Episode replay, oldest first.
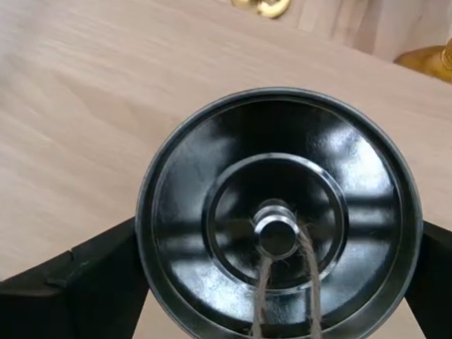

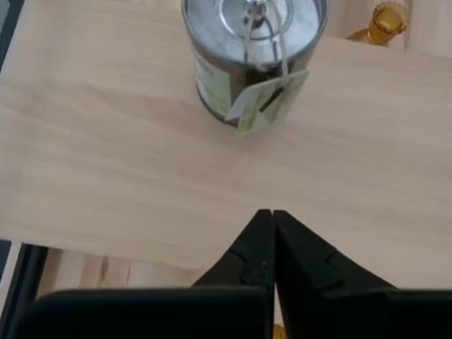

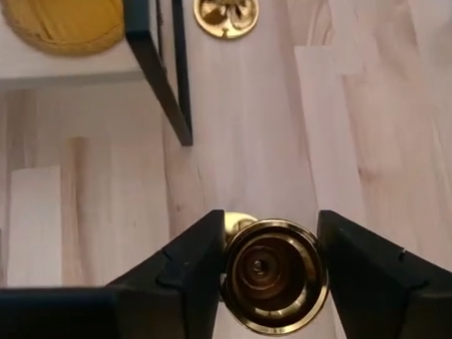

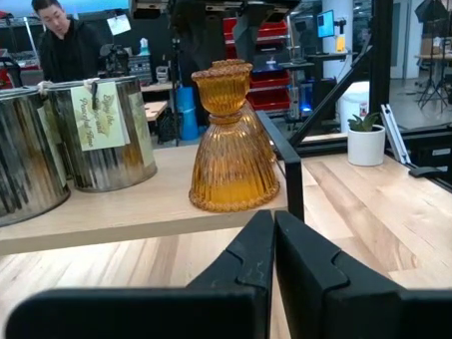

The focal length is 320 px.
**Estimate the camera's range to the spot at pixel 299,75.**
330.0 cm.

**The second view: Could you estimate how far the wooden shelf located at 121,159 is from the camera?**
Roughly 23.7 cm.

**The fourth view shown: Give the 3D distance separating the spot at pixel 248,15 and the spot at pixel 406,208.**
About 36.8 cm.

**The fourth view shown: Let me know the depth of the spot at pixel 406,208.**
48.2 cm or so.

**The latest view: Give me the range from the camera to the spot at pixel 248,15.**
Approximately 33.8 cm.

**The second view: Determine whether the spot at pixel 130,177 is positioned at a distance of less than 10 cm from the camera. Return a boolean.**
False

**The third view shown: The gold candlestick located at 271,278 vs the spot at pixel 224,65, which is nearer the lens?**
The gold candlestick located at 271,278 is nearer the lens.

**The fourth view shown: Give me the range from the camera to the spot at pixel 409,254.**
About 37.7 cm.

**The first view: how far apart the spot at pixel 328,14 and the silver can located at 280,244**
Straight line: 33.8 cm.

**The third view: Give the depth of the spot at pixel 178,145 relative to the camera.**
Somewhere near 31.0 cm.

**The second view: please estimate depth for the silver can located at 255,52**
Its depth is about 15.8 cm.

